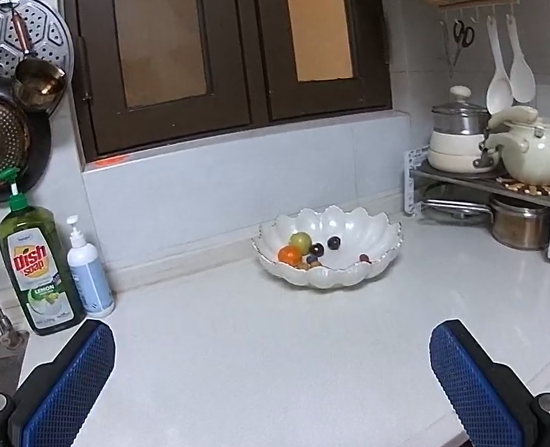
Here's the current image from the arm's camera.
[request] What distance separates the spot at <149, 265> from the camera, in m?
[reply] Approx. 0.748 meters
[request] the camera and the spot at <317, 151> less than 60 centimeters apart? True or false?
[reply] False
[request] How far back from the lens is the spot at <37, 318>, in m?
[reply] Approx. 0.573 meters
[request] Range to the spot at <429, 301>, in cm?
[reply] Approx. 58.7 centimeters
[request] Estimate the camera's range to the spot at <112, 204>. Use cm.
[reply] Approx. 69.4 centimeters
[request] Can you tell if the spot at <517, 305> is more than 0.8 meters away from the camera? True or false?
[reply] False
